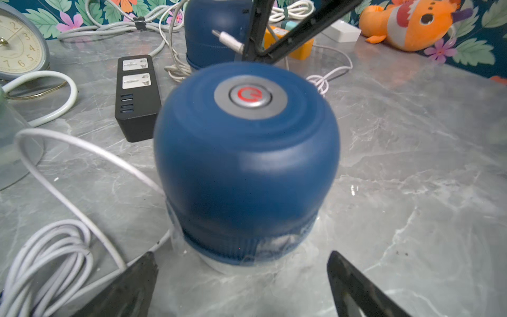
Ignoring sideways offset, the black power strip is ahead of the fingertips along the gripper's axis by 16 cm.
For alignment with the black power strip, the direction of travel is left.
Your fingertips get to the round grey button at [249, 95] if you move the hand 0 cm to the right, 8 cm up and 1 cm forward.
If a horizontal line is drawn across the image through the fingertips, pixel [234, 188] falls above it.
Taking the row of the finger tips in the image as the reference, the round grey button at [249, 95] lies above it.
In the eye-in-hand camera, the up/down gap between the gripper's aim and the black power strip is 5 cm up.
